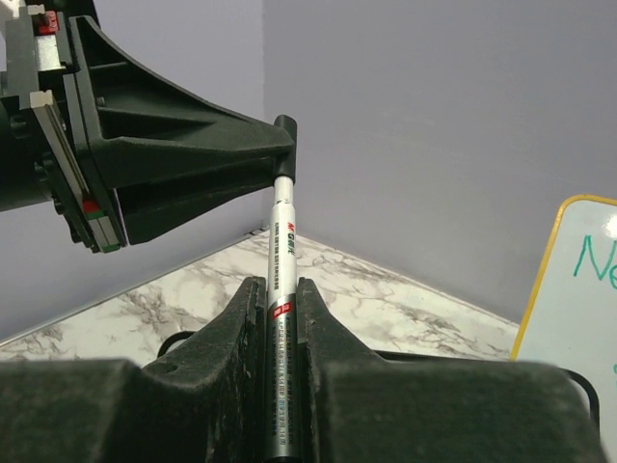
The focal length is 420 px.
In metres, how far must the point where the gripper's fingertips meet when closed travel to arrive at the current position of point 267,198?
0.795

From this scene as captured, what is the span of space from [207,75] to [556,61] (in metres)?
0.525

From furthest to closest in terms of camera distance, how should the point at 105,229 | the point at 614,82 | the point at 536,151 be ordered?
the point at 536,151 > the point at 614,82 > the point at 105,229

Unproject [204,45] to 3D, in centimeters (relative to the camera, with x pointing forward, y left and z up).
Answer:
(69.7, 17.4, 31.1)

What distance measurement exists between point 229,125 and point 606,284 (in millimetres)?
456

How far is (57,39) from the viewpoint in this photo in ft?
0.568

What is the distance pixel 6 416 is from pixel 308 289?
97 mm

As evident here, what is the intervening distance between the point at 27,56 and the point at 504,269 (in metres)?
0.652

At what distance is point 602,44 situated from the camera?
1.625 ft

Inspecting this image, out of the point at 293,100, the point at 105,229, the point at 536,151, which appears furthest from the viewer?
the point at 293,100

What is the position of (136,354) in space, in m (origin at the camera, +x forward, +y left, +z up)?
(0.534, 0.223, -0.159)

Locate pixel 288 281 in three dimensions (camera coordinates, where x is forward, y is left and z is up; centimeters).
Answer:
(13.4, 0.6, -1.6)

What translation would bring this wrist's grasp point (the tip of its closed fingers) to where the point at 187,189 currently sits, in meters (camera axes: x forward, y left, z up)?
(0.028, 0.043, 0.038)

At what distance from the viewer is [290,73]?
78.6 centimetres

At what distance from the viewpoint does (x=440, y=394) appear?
0.113 feet

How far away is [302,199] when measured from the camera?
0.866m

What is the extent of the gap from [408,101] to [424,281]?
0.307 m

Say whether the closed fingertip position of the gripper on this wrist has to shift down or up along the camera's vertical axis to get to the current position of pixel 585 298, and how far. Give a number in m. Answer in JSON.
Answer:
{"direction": "down", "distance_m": 0.053}

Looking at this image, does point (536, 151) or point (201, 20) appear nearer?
point (536, 151)

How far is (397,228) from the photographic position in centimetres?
74.5

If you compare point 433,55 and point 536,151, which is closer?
point 536,151

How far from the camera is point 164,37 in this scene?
63.6 cm

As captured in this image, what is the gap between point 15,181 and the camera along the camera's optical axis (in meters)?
0.163

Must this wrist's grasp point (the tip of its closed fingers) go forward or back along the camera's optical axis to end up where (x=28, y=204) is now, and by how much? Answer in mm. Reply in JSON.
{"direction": "forward", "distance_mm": 27}

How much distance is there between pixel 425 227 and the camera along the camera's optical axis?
0.711 m

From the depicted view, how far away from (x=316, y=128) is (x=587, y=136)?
0.429 metres

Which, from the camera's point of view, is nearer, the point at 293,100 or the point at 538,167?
the point at 538,167
